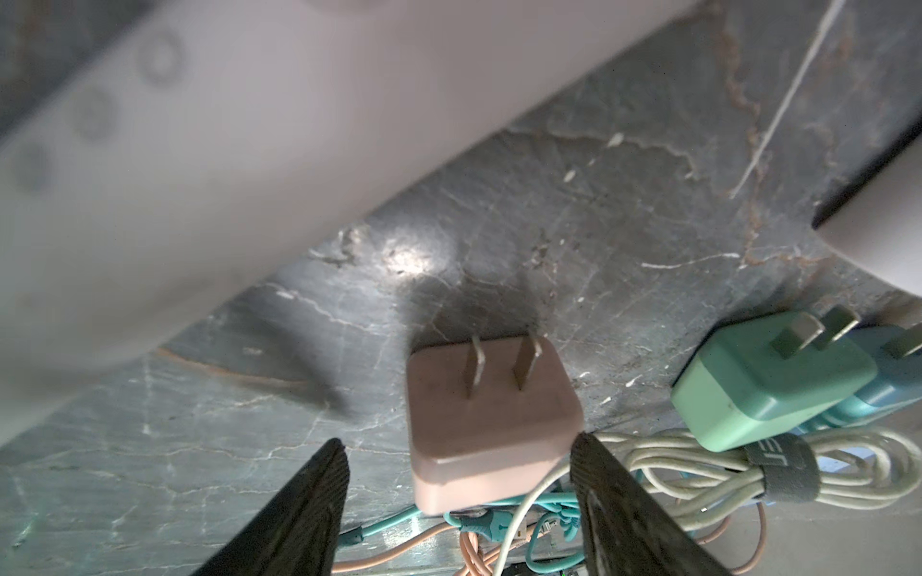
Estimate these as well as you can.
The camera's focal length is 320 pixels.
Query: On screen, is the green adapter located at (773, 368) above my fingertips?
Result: Yes.
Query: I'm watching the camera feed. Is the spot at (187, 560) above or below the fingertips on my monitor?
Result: In the shot, the spot at (187, 560) is below the fingertips.
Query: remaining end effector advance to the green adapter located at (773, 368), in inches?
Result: 0.6 inches from the fingertips.
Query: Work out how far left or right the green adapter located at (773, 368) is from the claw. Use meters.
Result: Should be 0.099 meters right.
